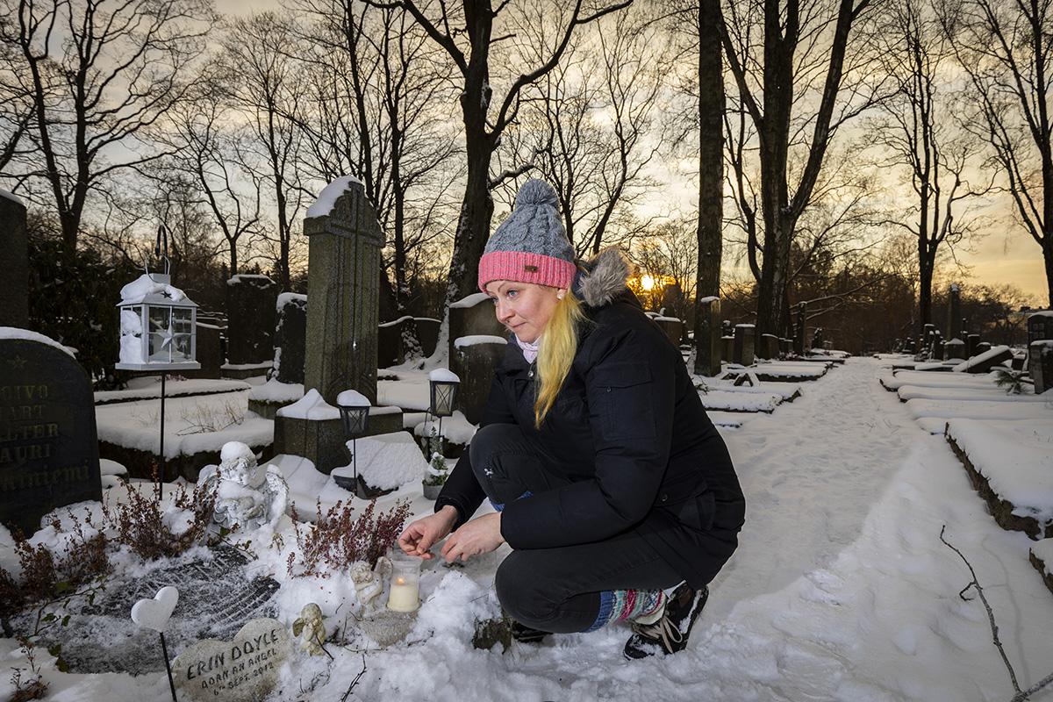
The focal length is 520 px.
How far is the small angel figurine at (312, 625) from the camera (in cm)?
187.4
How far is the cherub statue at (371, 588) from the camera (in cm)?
203.9
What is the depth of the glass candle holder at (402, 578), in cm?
196.9
